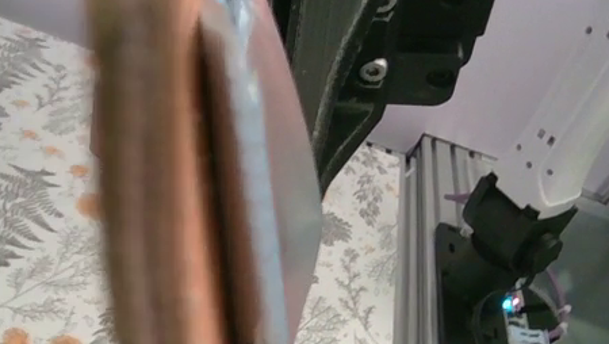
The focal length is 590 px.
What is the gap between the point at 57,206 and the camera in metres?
0.555

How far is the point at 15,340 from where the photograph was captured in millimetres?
428

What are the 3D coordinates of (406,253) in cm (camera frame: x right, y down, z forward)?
(11.3, 9.3, 67.3)

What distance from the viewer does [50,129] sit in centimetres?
64.4

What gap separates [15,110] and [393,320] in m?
0.478

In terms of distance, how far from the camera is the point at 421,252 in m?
0.685

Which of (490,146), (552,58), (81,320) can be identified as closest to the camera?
(81,320)

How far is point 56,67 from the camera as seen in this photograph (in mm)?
746

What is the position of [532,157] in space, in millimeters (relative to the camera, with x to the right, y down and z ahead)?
(195, -11, 530)

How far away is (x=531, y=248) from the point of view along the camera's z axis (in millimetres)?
557

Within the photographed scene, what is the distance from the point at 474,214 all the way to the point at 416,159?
290 mm

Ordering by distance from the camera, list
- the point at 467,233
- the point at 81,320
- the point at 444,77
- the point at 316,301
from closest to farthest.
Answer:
the point at 444,77 < the point at 81,320 < the point at 316,301 < the point at 467,233

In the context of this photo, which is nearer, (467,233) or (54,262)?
(54,262)

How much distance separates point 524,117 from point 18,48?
70.5 cm

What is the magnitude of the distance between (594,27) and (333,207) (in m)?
0.329

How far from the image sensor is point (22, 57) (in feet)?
2.428

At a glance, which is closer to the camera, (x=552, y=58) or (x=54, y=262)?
(x=54, y=262)

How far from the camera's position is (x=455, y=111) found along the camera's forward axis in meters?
0.882

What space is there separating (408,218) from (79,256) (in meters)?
0.394

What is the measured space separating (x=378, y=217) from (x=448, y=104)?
0.832ft

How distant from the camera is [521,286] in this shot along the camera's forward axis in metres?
0.628

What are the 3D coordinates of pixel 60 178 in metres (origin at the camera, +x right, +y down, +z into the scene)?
(-0.254, 0.006, 0.585)

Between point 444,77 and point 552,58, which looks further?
point 552,58
